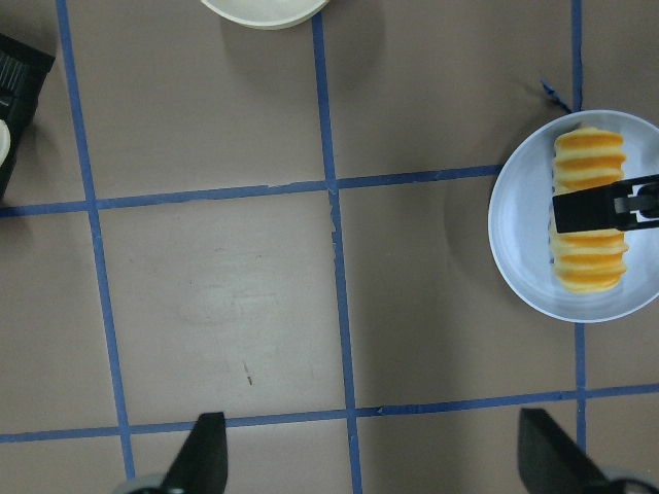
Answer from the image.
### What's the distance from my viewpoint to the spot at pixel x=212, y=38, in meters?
It's about 0.453 meters away.

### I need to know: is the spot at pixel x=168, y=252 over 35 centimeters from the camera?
Yep.

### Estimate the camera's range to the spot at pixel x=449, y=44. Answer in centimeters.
Maybe 45.3 centimeters.

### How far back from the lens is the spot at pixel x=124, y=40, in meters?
It's about 0.454 meters away.

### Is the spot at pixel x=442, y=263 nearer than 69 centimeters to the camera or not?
Yep.

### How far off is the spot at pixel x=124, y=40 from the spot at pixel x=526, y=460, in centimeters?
Best guess: 48.1 centimeters.

